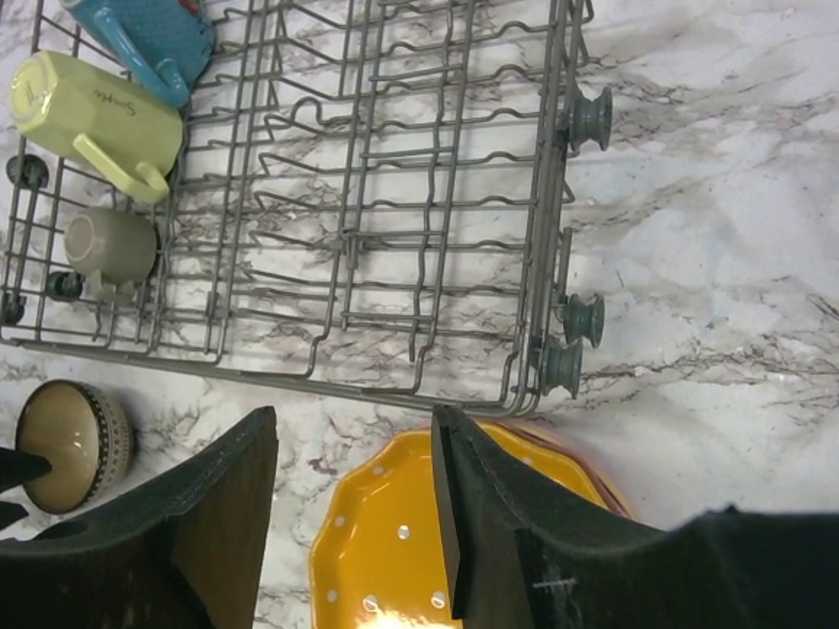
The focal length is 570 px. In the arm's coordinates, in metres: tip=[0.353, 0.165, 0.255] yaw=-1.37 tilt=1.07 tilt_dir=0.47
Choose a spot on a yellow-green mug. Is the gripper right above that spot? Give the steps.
Yellow-green mug: pixel (76, 109)
Spot straight below the gripper: (537, 421)
Gap right in the image ≈ -0.303 m
Gap up in the image ≈ 0.235 m
Image right, in the arm's axes = (cos(yaw), sin(yaw)) = (cos(-1.37), sin(-1.37)) = (0.199, -0.980)
Image up, in the arm's axes = (-sin(yaw), cos(yaw)) = (0.980, 0.199)
Move = gap right × image right + gap up × image up = -0.303 × (0.199, -0.980) + 0.235 × (0.980, 0.199) = (0.170, 0.344) m
Target = tip + move = (0.353, 0.165) + (0.170, 0.344) = (0.523, 0.509) m
Distance to move = √(0.170² + 0.344²) = 0.384 m
Lined up (within 0.02 m)? 0.384 ≥ 0.02, so no
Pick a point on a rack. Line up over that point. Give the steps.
Rack: pixel (366, 247)
Spot straight below the gripper: (537, 421)
Gap right in the image ≈ -0.117 m
Gap up in the image ≈ 0.130 m
Image right, in the arm's axes = (cos(yaw), sin(yaw)) = (cos(-1.37), sin(-1.37)) = (0.199, -0.980)
Image up, in the arm's axes = (-sin(yaw), cos(yaw)) = (0.980, 0.199)
Move = gap right × image right + gap up × image up = -0.117 × (0.199, -0.980) + 0.130 × (0.980, 0.199) = (0.104, 0.141) m
Target = tip + move = (0.353, 0.165) + (0.104, 0.141) = (0.457, 0.306) m
Distance to move = √(0.104² + 0.141²) = 0.175 m
Lined up before moving (within 0.02 m)? 0.175 ≥ 0.02, so no
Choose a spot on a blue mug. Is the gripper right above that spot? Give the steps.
Blue mug: pixel (160, 34)
Spot straight below the gripper: (537, 421)
Gap right in the image ≈ -0.265 m
Gap up in the image ≈ 0.311 m
Image right, in the arm's axes = (cos(yaw), sin(yaw)) = (cos(-1.37), sin(-1.37)) = (0.199, -0.980)
Image up, in the arm's axes = (-sin(yaw), cos(yaw)) = (0.980, 0.199)
Move = gap right × image right + gap up × image up = -0.265 × (0.199, -0.980) + 0.311 × (0.980, 0.199) = (0.252, 0.322) m
Target = tip + move = (0.353, 0.165) + (0.252, 0.322) = (0.605, 0.487) m
Distance to move = √(0.252² + 0.322²) = 0.409 m
Lined up (within 0.02 m)? 0.409 ≥ 0.02, so no
